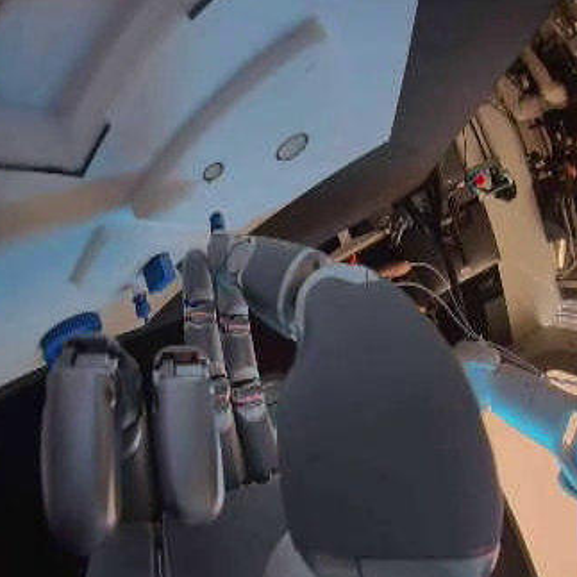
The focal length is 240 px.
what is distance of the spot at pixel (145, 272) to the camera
6.7 inches
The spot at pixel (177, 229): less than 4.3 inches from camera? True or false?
false
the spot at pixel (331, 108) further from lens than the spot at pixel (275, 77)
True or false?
true
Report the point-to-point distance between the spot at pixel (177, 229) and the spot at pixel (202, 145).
2.8 inches
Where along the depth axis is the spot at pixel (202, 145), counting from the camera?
4.1 inches
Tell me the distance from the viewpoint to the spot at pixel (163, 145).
3.7 inches
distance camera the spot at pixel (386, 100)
5.9 inches
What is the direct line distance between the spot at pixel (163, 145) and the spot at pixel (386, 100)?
5.9 inches
